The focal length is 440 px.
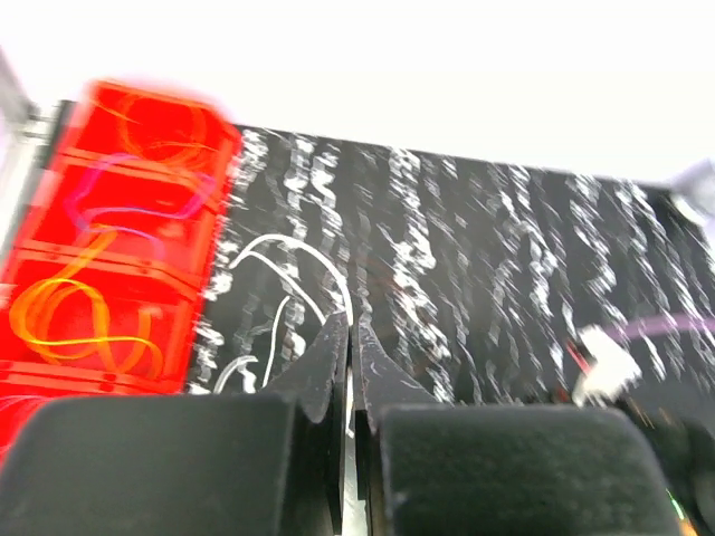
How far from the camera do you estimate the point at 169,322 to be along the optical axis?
0.51 m

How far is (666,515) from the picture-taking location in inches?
1.16

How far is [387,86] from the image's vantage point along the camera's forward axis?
603 millimetres

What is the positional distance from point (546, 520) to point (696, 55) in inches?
29.60

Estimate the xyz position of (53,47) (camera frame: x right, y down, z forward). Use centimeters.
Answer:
(-37.7, -27.7, 53.1)

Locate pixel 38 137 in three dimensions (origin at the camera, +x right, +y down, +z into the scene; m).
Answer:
(-0.438, -0.184, 0.589)

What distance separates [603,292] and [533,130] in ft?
0.93

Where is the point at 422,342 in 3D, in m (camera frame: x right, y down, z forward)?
(0.085, 0.094, 0.583)

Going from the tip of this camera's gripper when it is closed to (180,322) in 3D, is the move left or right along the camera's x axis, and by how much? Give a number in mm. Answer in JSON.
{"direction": "left", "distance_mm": 194}

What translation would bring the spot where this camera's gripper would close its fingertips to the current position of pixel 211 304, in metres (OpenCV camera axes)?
(-0.180, 0.020, 0.387)

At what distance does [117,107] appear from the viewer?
543 mm

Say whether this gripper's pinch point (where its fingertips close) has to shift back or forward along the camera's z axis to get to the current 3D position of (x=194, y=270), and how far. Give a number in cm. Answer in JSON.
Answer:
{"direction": "forward", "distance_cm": 35.2}

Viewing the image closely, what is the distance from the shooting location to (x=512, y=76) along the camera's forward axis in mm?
591

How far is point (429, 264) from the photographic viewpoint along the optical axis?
2.092 ft

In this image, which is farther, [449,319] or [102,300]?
[449,319]

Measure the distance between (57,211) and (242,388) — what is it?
28.3 cm

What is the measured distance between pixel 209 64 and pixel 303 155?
0.18m

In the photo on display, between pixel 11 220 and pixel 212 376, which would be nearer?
pixel 212 376

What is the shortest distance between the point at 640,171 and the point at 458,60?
0.47m

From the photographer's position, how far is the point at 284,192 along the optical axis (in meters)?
0.63

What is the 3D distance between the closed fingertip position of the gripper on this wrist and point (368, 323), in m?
0.43

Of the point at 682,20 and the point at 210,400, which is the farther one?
the point at 682,20

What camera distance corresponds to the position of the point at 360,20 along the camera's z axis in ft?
1.67

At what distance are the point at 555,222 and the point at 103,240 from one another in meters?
0.68

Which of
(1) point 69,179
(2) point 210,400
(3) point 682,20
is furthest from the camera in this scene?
(3) point 682,20

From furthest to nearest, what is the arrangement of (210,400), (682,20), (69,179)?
(682,20)
(69,179)
(210,400)

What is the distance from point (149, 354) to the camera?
490mm
